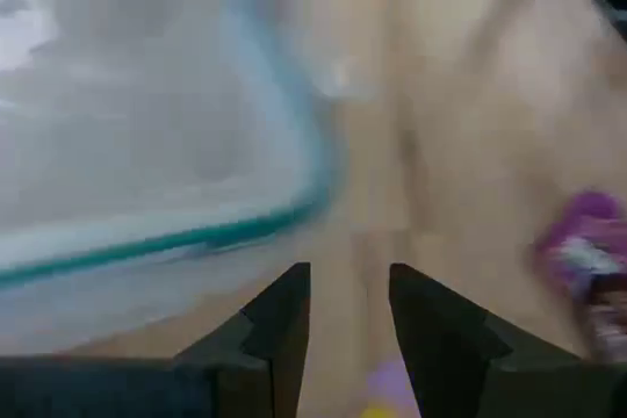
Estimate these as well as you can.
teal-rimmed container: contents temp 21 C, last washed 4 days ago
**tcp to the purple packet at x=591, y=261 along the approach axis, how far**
8.9 cm from the fingertips.

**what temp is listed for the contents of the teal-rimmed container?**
21 C

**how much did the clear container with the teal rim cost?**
can't tell from the photo

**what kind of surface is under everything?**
light brown wood

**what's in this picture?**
A blurry wrist-cam view of two black gripper fingers over a wooden surface, with a clear teal-rimmed container at left, a purple-pink item at right and a bit of something purple and yellow at the bottom.

